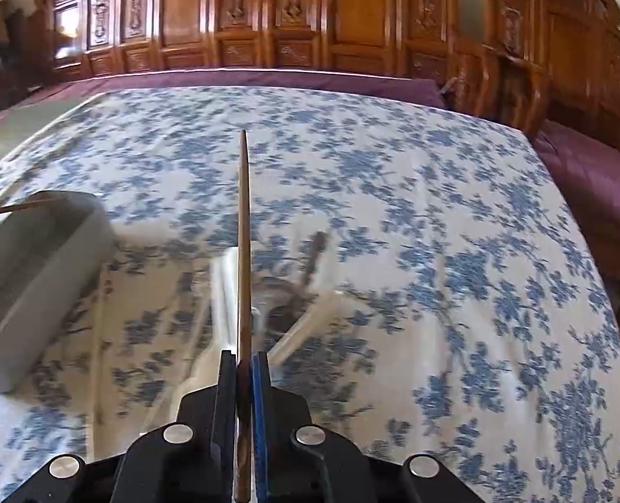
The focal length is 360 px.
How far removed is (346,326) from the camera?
0.280 m

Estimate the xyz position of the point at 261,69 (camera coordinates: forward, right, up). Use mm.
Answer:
(1224, -154, 675)

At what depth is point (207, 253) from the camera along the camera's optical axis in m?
0.333

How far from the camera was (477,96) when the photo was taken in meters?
0.739

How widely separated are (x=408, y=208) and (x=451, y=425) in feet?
0.804

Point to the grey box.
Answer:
(21, 289)

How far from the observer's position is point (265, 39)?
1213mm

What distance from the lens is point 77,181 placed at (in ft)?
1.432

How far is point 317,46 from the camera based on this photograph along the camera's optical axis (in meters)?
1.194

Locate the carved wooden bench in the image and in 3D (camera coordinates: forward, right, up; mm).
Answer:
[305, 6], at (1127, 26, 905)

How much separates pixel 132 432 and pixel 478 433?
24.0cm

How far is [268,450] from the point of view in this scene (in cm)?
7.3

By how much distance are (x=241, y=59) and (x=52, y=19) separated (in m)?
1.148

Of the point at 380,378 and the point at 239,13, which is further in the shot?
the point at 239,13

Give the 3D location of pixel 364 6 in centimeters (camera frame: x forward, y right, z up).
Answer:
(108.5, 23.8, 87.5)

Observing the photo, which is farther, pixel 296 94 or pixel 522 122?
pixel 522 122

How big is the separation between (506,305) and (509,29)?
1.236 metres

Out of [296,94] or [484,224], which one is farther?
[296,94]

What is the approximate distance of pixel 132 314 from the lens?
27.4 centimetres
